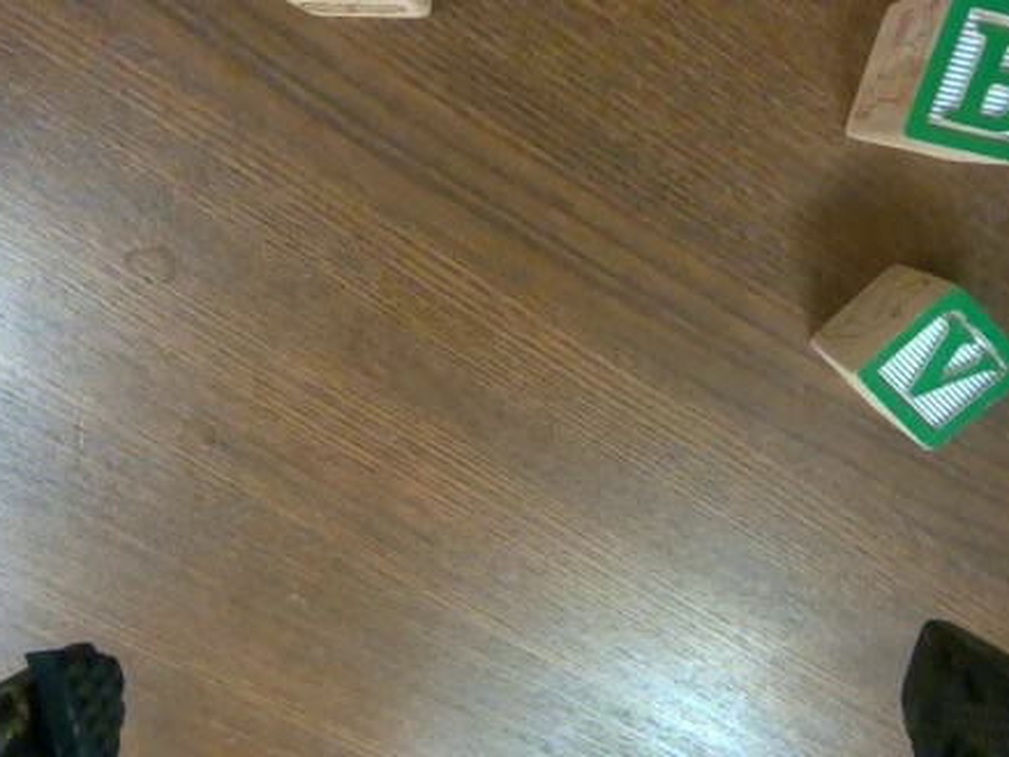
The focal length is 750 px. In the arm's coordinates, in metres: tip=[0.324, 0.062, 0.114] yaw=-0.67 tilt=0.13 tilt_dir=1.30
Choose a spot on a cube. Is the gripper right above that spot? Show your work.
Cube: pixel (975, 58)
Where the gripper would land: (511, 392)
Gap right in the picture ~ 0.094 m
Gap up in the picture ~ 0.083 m
Picture right, in the arm's axes = (cos(yaw), sin(yaw)) = (cos(-0.67), sin(-0.67)) = (0.784, -0.621)
Picture up, in the arm's axes = (-sin(yaw), cos(yaw)) = (0.621, 0.784)
Move = gap right * picture right + gap up * picture up = 0.094 * (0.784, -0.621) + 0.083 * (0.621, 0.784) = (0.125, 0.007) m
New position = tip + move = (0.324, 0.062) + (0.125, 0.007) = (0.449, 0.069) m
Length of the move = sqrt(0.125**2 + 0.007**2) = 0.125 m
Lined up (within 0.02 m)? 0.125 >= 0.02, so no
